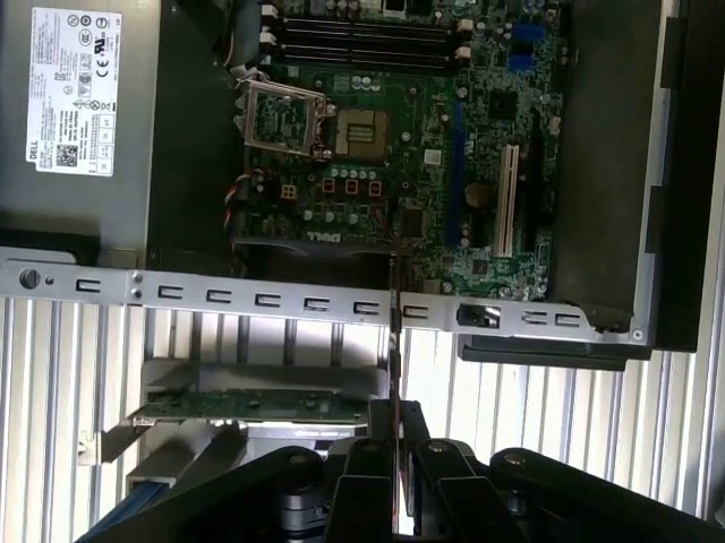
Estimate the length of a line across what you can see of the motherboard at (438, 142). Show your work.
Actual size: about 24.8 cm
Endpoints: (237, 124), (558, 153)
Size in pixels = sqrt((558 - 237)^2 + (153 - 124)^2) = 322 px
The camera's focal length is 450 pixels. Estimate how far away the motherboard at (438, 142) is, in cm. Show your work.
Depth = focal length * actual size / size in pixels = 450 * 24.8 / 322 = 34.7 cm
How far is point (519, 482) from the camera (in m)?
0.104
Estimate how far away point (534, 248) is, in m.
0.353
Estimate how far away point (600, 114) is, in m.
0.277
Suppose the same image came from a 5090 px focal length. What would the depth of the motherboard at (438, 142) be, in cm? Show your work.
Depth = focal length * actual size / size in pixels = 5090 * 24.8 / 322 = 392.0 cm
